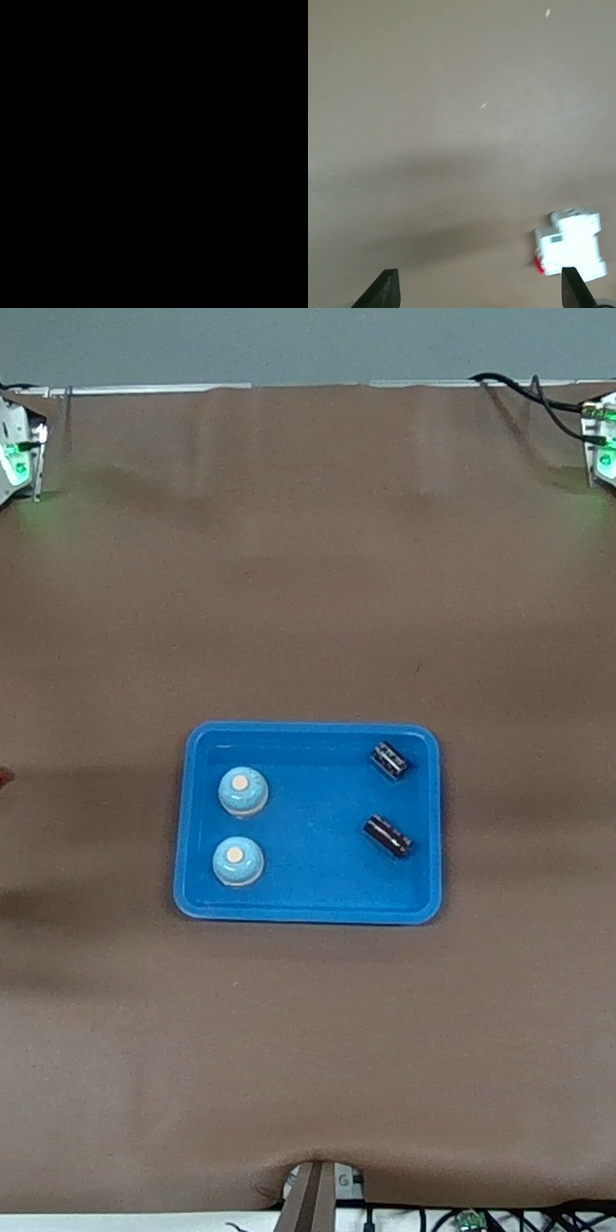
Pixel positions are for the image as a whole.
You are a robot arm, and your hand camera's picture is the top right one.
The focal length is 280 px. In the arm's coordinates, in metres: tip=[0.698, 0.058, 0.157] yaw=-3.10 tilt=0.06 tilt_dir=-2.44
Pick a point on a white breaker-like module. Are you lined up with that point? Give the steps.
White breaker-like module: at (570, 242)
Where the gripper would land: (481, 212)
Error right in the image ≈ 0.098 m
Error up in the image ≈ -0.030 m
Image right, in the arm's axes = (cos(yaw), sin(yaw)) = (cos(-3.10), sin(-3.10)) = (-0.999, -0.042)
Image up, in the arm's axes = (-sin(yaw), cos(yaw)) = (0.042, -0.999)
Move = error right * image right + error up * image up = 0.098 * (-0.999, -0.042) + (-0.030) * (0.042, -0.999) = (-0.099, 0.026) m
Goal = tip + move = (0.698, 0.058) + (-0.099, 0.026) = (0.599, 0.084) m
Length of the move = sqrt((-0.099)^2 + 0.026^2) = 0.102 m
Lined up (within 0.02 m)? 0.102 >= 0.02, so no
